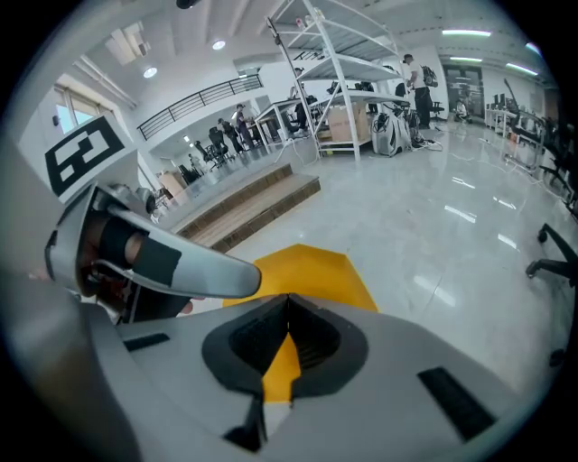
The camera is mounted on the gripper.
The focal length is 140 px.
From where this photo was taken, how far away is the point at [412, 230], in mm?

467 millimetres

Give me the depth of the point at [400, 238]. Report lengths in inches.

18.4 inches

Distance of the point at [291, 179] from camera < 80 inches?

Yes

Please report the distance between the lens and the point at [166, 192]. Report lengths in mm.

3629 millimetres

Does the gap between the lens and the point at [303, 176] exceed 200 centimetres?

No

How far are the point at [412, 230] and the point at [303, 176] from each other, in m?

0.820 metres

